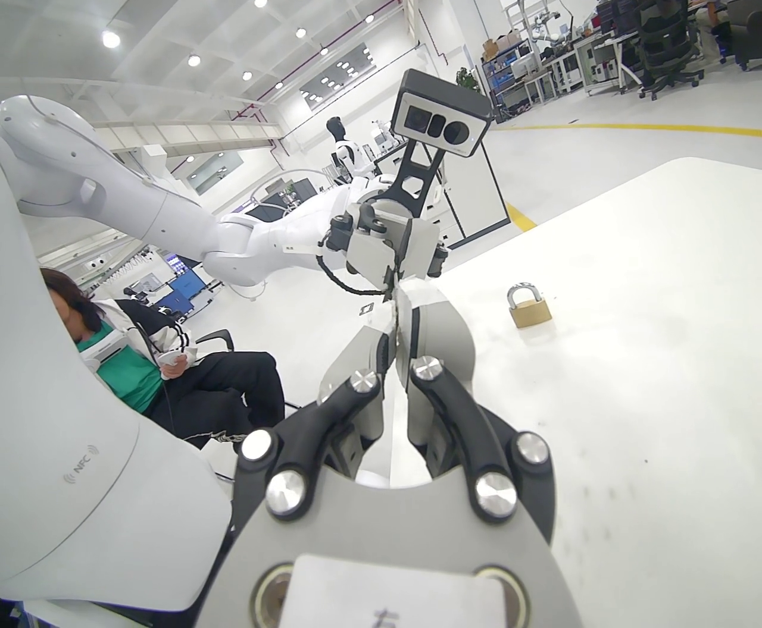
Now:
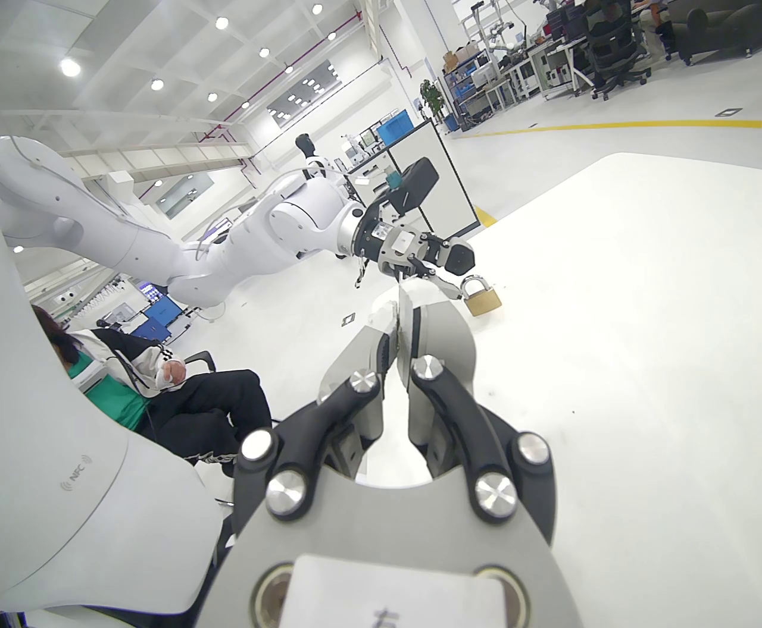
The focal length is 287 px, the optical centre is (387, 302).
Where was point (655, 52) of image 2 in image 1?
[709, 54]
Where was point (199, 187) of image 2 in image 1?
[229, 165]
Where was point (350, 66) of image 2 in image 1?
[386, 50]
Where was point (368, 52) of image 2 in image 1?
[405, 37]
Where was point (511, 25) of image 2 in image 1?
[556, 15]
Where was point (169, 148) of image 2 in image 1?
[202, 125]
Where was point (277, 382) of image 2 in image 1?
[293, 365]
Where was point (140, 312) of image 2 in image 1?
[166, 283]
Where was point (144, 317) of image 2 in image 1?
[169, 289]
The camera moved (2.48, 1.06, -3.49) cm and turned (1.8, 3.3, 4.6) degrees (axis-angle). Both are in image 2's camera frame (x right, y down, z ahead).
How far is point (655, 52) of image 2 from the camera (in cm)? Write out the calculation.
Same point in image 1: (709, 54)
Lens distortion: too large to triangulate
Depth ≈ 288.0 cm
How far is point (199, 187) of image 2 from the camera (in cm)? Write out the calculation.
Same point in image 1: (229, 165)
Lens distortion: too large to triangulate
Depth ≈ 510.6 cm
